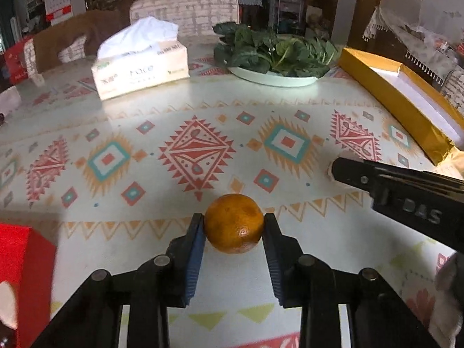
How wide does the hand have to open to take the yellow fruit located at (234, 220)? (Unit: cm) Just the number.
3
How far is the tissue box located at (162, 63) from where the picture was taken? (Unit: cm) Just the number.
26
